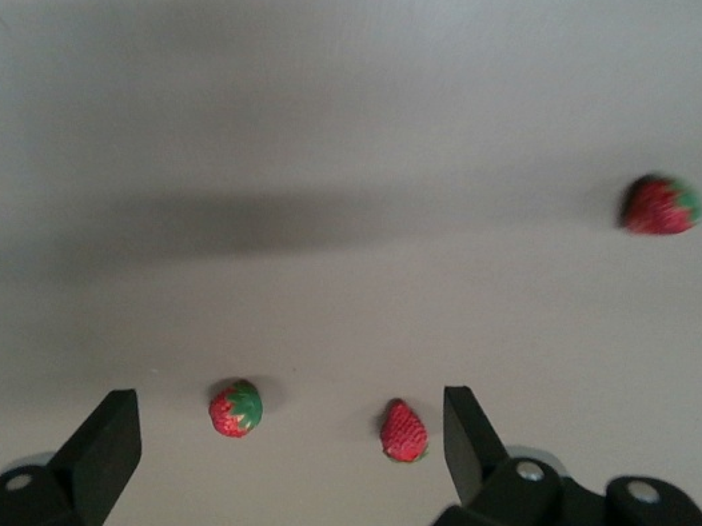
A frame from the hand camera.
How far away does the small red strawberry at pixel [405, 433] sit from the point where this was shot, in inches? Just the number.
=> 13.1
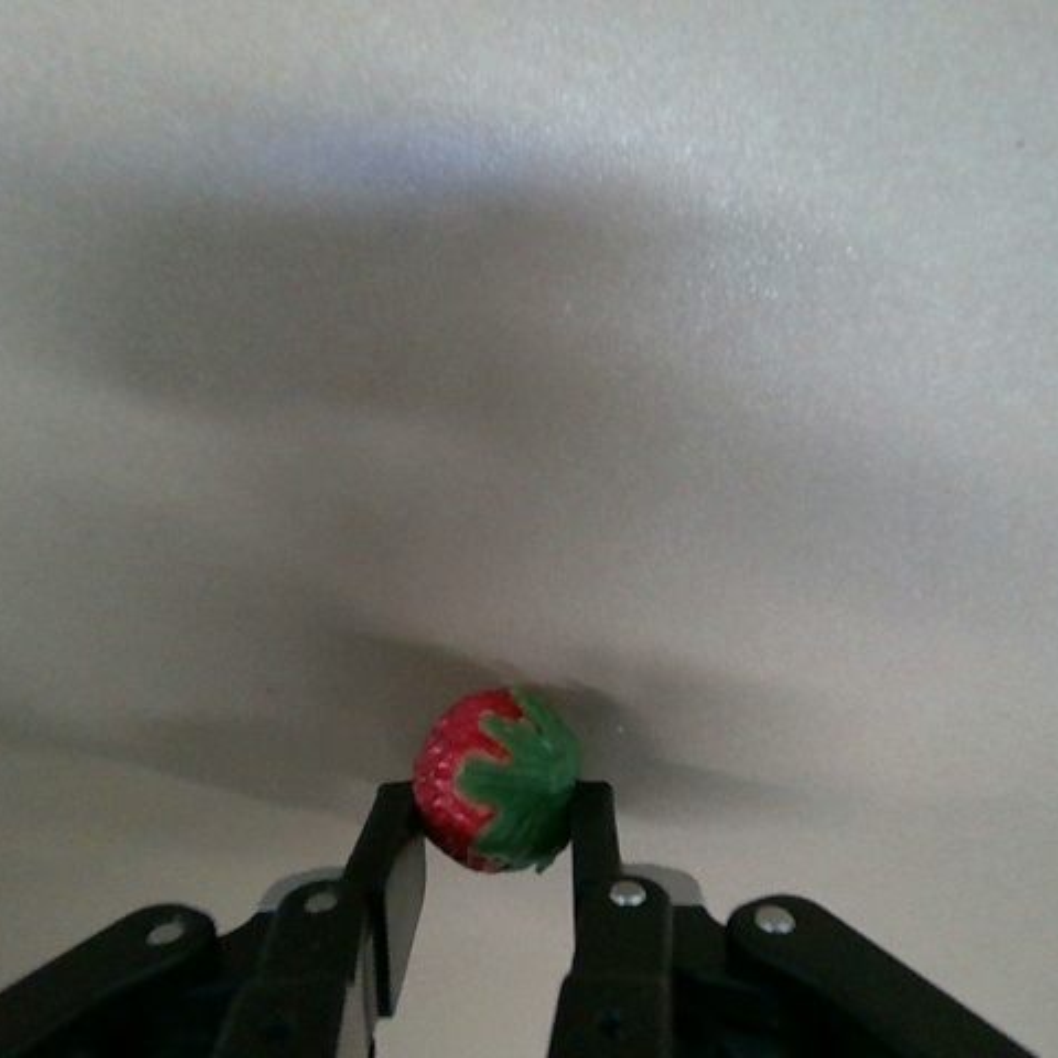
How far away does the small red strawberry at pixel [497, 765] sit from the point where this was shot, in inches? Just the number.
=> 5.5
